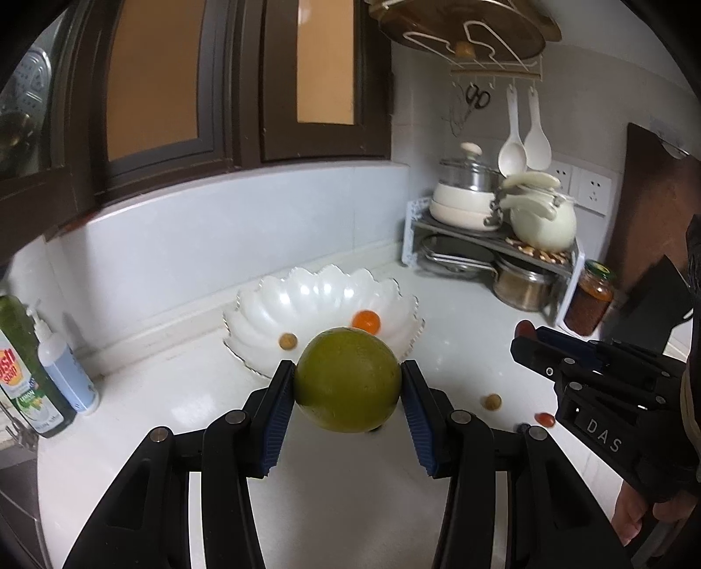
(1) From the tan fruit at (491, 401), how far is the large green round fruit at (345, 378)? I need it in mm.
Solution: The real-world distance between the tan fruit at (491, 401) and the large green round fruit at (345, 378) is approximately 288mm.
(2) Measure the straight-line distance from the white scalloped bowl at (272, 306) to the point at (379, 282). I need it in mm.
Solution: The straight-line distance between the white scalloped bowl at (272, 306) and the point at (379, 282) is 190mm.
(3) which one closer to camera, the large green round fruit at (345, 378) or the white scalloped bowl at (272, 306)?
Solution: Looking at the large green round fruit at (345, 378) and the white scalloped bowl at (272, 306), what sits nearer the lens is the large green round fruit.
(4) Is the tan fruit at (491, 401) in front of the point at (572, 244), as seen from the camera?
Solution: Yes
(5) Can you estimate how far the point at (567, 340) is from the point at (467, 182)? I need it in mm.
Solution: The estimated distance from the point at (567, 340) to the point at (467, 182) is 457mm.
(6) How far from the point at (345, 236) is the point at (457, 86)? I need it in mm.
Solution: In the real scene, the point at (457, 86) and the point at (345, 236) are separated by 475mm, point to point.
